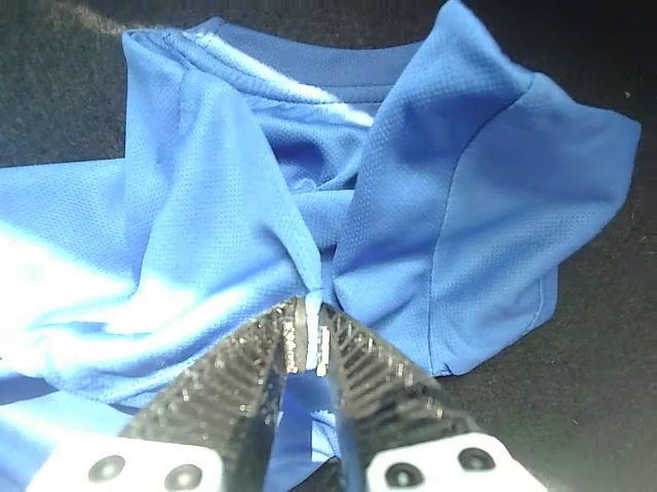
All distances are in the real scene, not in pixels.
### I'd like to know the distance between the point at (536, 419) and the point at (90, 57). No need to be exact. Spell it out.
Twenty-five centimetres.

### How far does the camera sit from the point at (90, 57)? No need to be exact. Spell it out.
Twenty-one centimetres.

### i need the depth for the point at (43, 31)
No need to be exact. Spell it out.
Twenty-one centimetres.

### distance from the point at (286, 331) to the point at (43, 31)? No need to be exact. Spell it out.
Eighteen centimetres.

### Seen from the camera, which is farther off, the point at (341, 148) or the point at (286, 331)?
The point at (341, 148).

